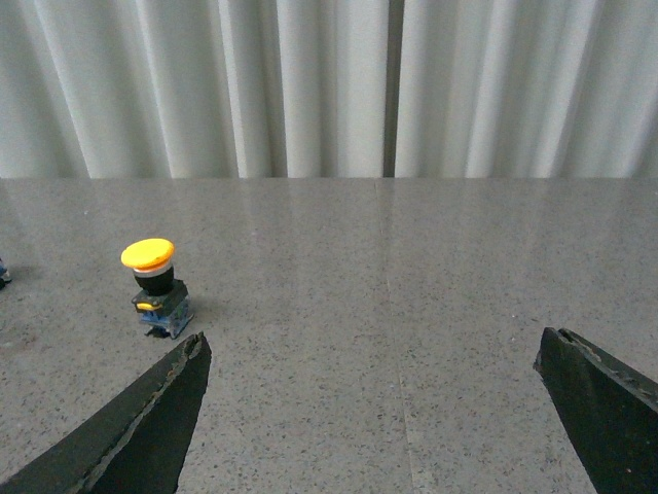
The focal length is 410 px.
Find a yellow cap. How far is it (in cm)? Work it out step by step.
Pixel: (149, 254)
Endpoints: (121, 254), (172, 254)
Size in pixels = 172 - 121 = 51 px
Physical size ≈ 3.8 cm
Depth = focal length · physical size / size in pixels = 410 · 3.8 / 51 = 30.5 cm
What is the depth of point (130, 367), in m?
0.311
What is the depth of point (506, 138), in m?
0.664
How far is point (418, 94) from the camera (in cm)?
61.6
